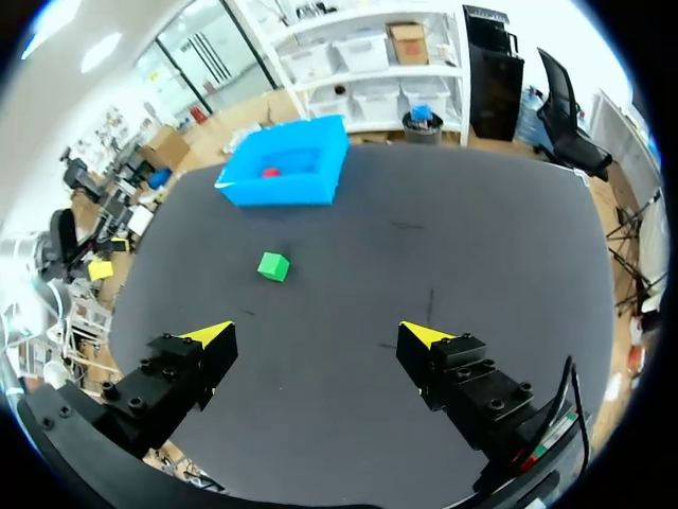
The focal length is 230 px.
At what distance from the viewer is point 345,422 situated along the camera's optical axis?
0.659 ft

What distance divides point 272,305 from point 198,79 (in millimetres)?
4304

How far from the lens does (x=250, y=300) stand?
12.57 inches

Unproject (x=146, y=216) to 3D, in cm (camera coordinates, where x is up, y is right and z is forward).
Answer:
(37.6, -219.5, 207.2)

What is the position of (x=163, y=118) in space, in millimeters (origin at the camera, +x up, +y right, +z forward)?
(2632, -3310, 3076)

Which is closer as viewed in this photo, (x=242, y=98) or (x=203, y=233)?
(x=203, y=233)

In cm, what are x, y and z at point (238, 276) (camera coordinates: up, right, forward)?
(-4.7, -14.4, 34.8)

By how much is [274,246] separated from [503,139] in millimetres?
1745

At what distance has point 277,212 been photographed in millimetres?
385

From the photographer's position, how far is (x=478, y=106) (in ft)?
3.30

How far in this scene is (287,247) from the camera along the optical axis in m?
0.34

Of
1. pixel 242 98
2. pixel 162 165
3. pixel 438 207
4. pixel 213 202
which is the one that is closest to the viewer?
pixel 438 207

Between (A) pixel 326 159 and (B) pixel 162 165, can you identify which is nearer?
(A) pixel 326 159

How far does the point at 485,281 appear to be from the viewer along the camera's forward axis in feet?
0.72

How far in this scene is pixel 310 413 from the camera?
0.22 m

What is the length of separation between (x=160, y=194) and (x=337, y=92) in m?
2.58

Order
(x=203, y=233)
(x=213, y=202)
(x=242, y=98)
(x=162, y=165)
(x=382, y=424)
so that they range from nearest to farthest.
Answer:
(x=382, y=424), (x=203, y=233), (x=213, y=202), (x=162, y=165), (x=242, y=98)

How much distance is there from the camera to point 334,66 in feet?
3.33

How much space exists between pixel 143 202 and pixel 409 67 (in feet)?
11.64

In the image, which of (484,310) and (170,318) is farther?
(170,318)

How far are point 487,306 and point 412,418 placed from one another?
154 millimetres

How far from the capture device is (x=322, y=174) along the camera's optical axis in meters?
0.31

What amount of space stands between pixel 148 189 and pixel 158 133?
0.90m
